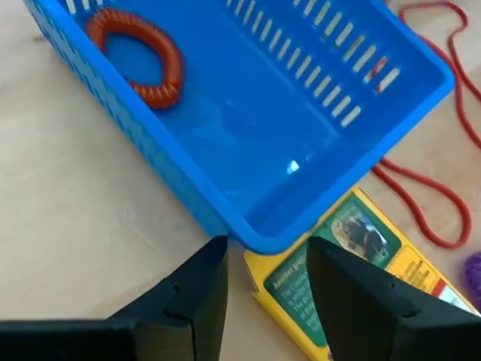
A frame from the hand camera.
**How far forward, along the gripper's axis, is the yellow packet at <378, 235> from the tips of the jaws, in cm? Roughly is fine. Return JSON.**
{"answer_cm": 3}

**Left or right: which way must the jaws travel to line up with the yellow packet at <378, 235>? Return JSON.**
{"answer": "right"}

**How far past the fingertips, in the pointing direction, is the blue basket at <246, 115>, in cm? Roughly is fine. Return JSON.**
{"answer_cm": 7}

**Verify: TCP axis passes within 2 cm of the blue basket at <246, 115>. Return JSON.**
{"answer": false}

